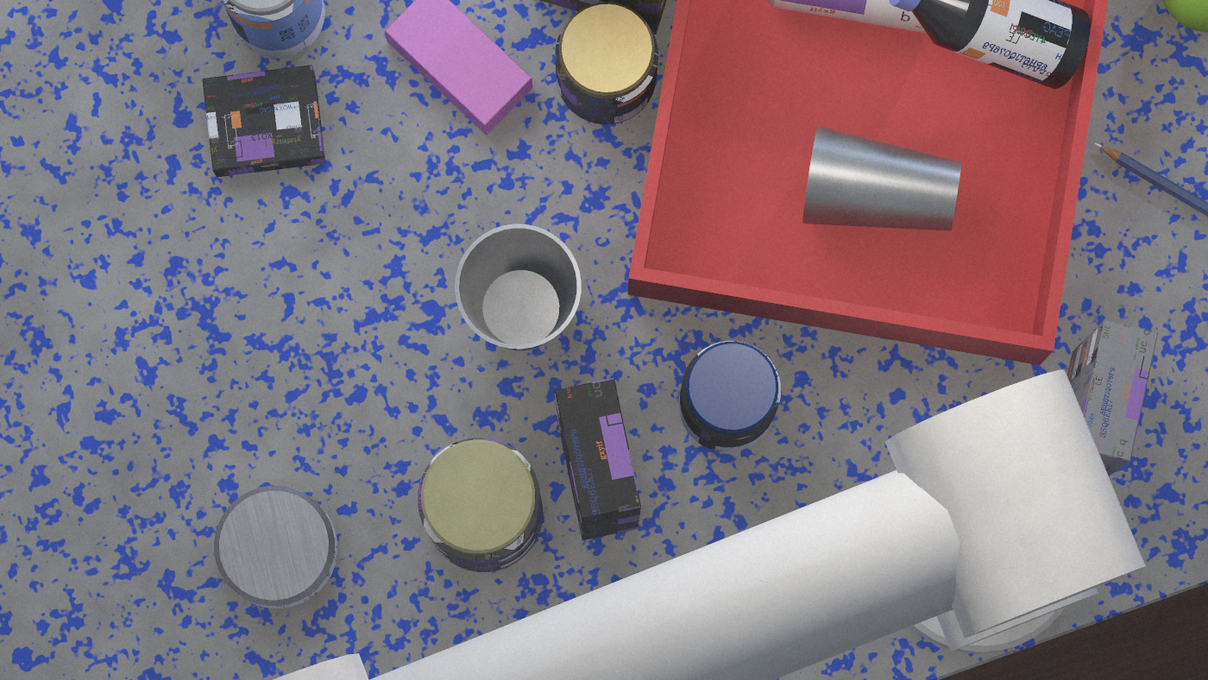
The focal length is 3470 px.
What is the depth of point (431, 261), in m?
2.50
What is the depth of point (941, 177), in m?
2.43
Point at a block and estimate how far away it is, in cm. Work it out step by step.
Position in the image: (459, 60)
Edges: (406, 9), (511, 109)
Apparent size = sqrt((511 - 406)^2 + (109 - 9)^2) = 145 px
Physical size ≈ 10.5 cm
Distance from the camera = focal length * physical size / apparent size = 3470 * 10.5 / 145 = 251.3 cm
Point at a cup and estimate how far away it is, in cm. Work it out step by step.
Position in the image: (878, 185)
Edges: (808, 174), (956, 196)
Apparent size = sqrt((956 - 808)^2 + (196 - 174)^2) = 150 px
Physical size ≈ 10.5 cm
Distance from the camera = focal length * physical size / apparent size = 3470 * 10.5 / 150 = 242.9 cm
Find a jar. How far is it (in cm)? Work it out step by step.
Position in the image: (606, 63)
Edges: (556, 62), (657, 62)
Apparent size = 657 - 556 = 101 px
Physical size ≈ 7.0 cm
Distance from the camera = focal length * physical size / apparent size = 3470 * 7.0 / 101 = 240.5 cm
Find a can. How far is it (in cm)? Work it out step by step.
Position in the image: (275, 547)
Edges: (214, 547), (336, 547)
Apparent size = 336 - 214 = 122 px
Physical size ≈ 8.6 cm
Distance from the camera = focal length * physical size / apparent size = 3470 * 8.6 / 122 = 244.6 cm
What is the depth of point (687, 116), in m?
2.51
